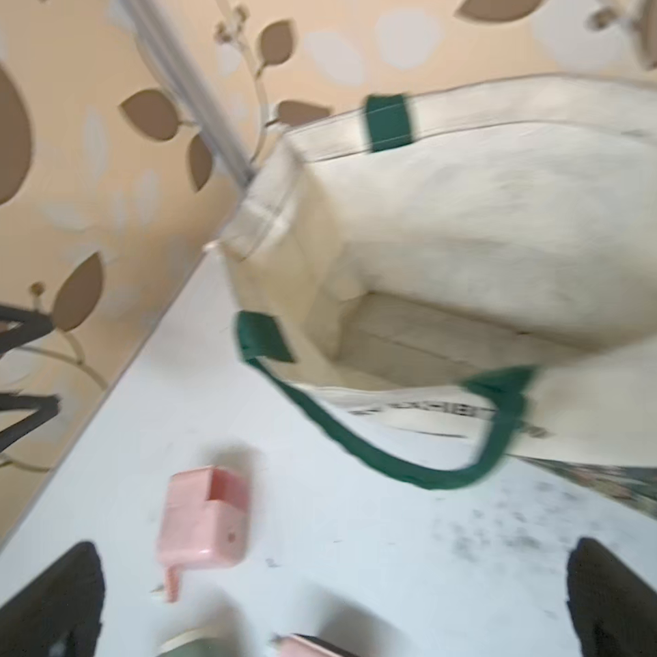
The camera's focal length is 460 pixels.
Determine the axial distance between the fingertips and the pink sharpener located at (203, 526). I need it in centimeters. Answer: About 23.5 centimeters along the axis.
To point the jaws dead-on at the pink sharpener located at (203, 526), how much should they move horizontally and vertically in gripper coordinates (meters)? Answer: The sideways and vertical offset from the gripper's axis to the pink sharpener located at (203, 526) is 0.108 meters left and 0.267 meters down.
